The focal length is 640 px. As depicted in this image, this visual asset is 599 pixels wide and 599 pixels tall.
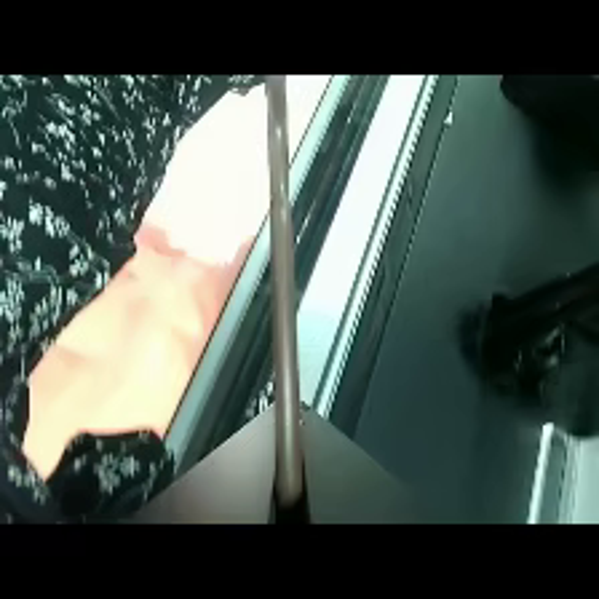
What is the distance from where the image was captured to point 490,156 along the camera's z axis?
49.3 cm

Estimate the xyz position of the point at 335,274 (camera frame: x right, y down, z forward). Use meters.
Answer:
(0.035, -0.023, 0.405)

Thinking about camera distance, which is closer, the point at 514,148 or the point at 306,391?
the point at 306,391

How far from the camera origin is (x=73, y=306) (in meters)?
0.31

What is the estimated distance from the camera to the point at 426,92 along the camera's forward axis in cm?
51.4

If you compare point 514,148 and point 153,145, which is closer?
point 153,145

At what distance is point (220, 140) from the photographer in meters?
0.40

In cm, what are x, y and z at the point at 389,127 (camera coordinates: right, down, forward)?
(8.2, -13.7, 48.2)

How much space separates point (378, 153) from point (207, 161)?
0.14 meters

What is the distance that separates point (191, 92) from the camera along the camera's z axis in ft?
1.29

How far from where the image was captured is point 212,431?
1.083 feet

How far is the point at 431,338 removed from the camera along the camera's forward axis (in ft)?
1.30

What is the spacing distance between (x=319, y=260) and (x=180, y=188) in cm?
9.6

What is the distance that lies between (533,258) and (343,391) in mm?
197

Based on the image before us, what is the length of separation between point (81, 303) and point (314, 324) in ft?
0.45

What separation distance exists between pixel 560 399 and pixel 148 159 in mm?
294

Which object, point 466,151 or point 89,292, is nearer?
point 89,292

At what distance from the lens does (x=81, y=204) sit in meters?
0.32

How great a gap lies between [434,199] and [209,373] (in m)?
0.21

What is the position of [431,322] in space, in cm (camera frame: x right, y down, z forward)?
(9.5, 0.8, 40.0)

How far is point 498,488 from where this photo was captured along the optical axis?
1.223ft
